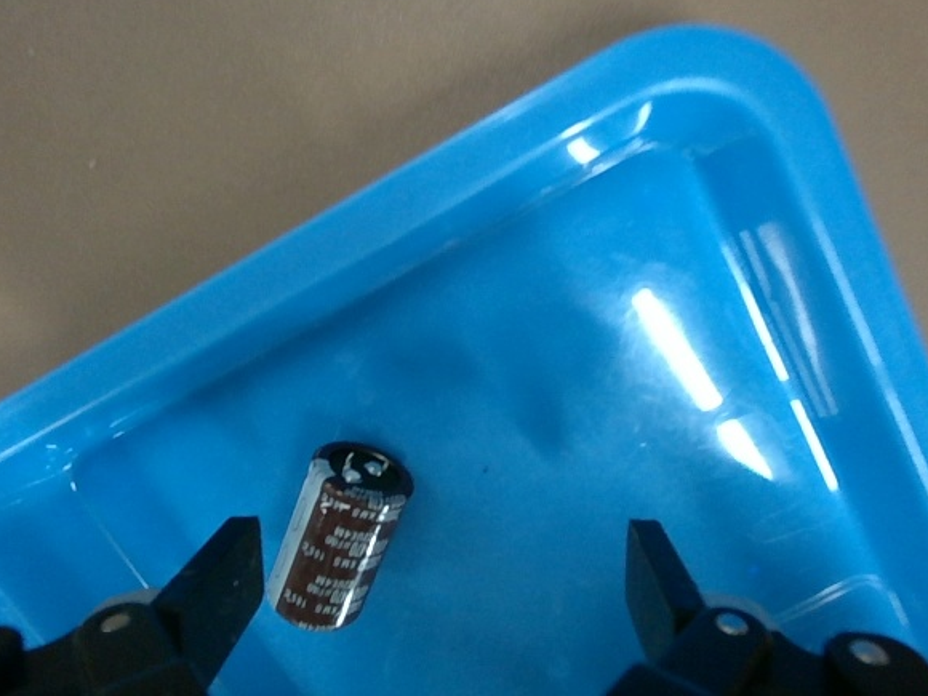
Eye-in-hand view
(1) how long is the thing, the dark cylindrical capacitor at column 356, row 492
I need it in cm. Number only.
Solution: 5.2
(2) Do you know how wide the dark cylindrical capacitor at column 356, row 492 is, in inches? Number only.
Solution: 1.0
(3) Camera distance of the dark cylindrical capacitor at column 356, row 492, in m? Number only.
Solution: 0.165
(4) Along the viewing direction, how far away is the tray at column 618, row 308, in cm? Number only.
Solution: 17.8
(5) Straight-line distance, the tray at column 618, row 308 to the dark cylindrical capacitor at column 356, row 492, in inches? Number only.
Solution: 3.5
